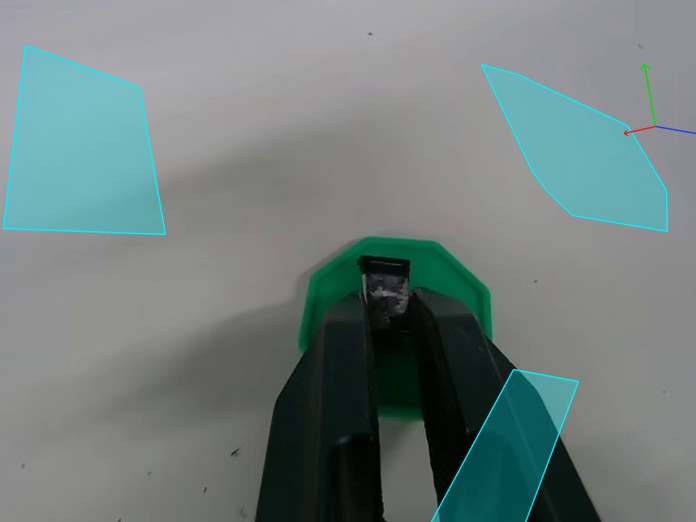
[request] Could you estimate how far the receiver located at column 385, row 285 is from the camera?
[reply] 10.1 cm.
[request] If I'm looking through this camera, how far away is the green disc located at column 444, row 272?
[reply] 11.4 cm.
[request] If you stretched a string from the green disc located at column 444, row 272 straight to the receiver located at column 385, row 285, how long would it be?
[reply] 2.1 cm.
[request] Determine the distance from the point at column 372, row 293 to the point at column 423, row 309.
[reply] 1.7 cm.
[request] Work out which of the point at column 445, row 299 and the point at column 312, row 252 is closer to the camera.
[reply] The point at column 445, row 299.
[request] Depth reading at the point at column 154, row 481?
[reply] 9.3 cm.
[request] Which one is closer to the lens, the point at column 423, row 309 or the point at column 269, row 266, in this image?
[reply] The point at column 423, row 309.
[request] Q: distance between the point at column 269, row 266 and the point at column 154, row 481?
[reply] 5.9 cm.
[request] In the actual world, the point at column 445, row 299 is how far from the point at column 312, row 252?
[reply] 4.9 cm.
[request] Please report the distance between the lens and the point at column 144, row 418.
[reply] 10.4 cm.
